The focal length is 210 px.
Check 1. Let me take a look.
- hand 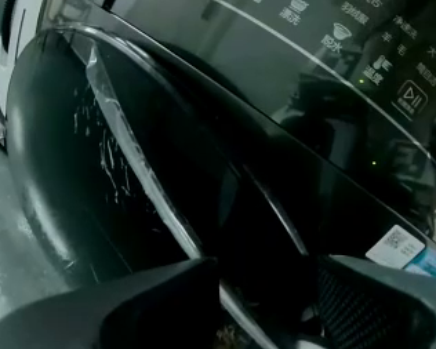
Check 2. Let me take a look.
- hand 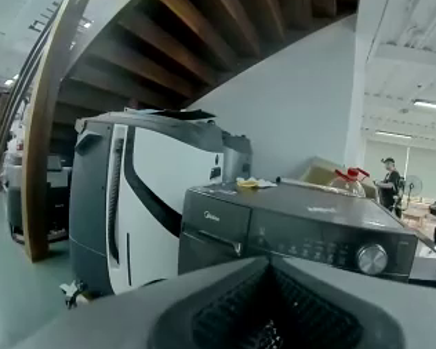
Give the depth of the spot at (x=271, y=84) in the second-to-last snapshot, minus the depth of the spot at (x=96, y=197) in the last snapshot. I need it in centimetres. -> -75.9 centimeters
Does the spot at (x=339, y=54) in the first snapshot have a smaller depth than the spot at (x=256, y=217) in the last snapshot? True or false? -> true
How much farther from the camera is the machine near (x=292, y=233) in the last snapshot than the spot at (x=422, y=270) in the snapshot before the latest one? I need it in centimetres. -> 31.8 centimeters
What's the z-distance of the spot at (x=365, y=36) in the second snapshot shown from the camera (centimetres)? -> 141.1 centimeters
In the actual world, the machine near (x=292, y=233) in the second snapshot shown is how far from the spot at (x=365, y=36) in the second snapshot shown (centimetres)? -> 213.2 centimeters
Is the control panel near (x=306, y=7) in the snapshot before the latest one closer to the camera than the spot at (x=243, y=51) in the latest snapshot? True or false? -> true
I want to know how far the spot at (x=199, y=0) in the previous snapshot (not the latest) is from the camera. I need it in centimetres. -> 10.4 centimeters
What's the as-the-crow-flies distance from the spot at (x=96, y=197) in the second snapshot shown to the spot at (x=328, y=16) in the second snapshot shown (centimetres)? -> 215.4 centimeters
